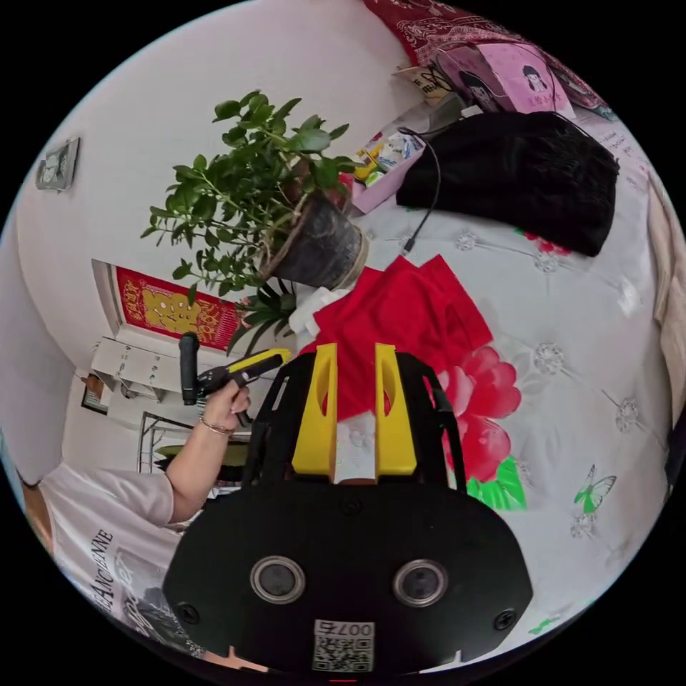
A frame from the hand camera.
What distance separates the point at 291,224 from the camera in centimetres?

about 26.5 cm

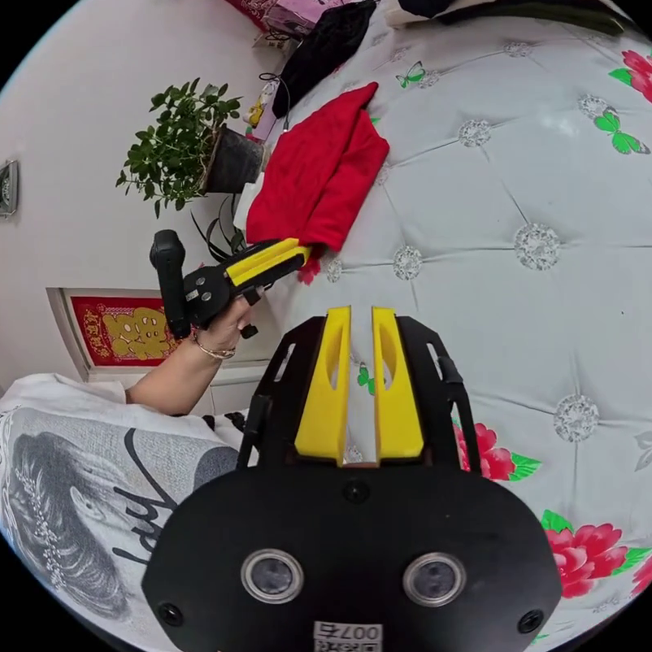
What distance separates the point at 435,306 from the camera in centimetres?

about 18.0 cm

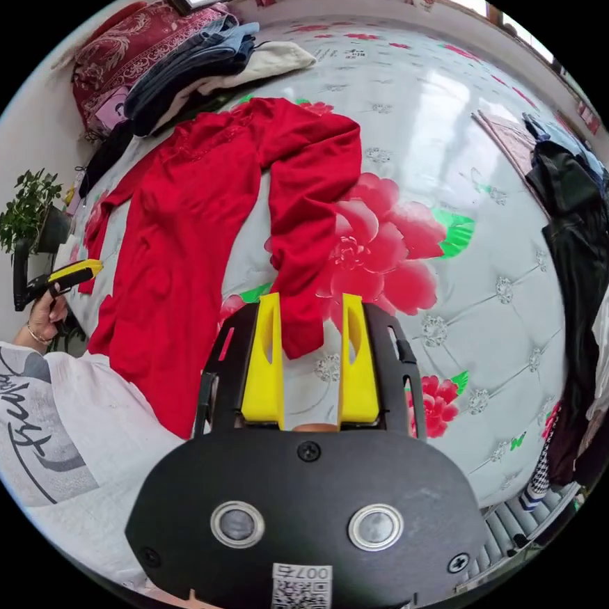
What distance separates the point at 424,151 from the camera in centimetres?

about 20.5 cm

